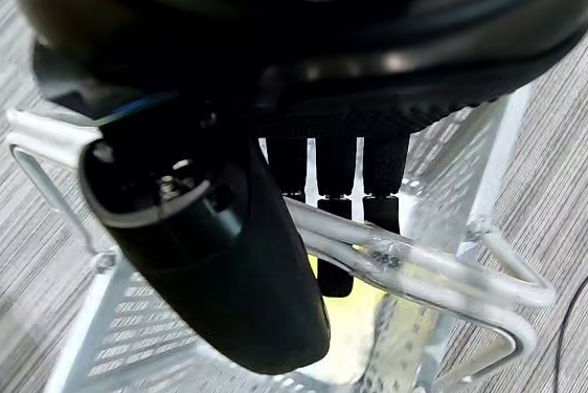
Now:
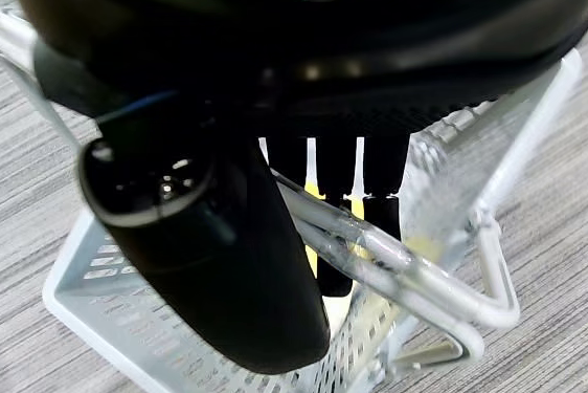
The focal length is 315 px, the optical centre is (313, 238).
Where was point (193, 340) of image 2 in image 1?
hidden
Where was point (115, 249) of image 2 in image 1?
hidden
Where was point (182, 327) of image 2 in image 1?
hidden
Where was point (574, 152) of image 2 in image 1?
hidden
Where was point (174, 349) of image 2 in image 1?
hidden
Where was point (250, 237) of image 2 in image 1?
on the gripper
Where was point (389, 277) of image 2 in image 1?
moved
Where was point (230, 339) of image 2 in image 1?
on the gripper
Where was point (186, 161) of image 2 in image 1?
on the gripper
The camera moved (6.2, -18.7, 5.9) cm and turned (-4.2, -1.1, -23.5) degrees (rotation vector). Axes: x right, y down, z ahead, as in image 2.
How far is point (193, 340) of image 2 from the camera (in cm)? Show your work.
In image 1: hidden, so can't triangulate
Estimated depth ≈ 30.0 cm
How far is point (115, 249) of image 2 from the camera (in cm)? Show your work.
In image 1: hidden, so can't triangulate
Estimated depth ≈ 27.1 cm
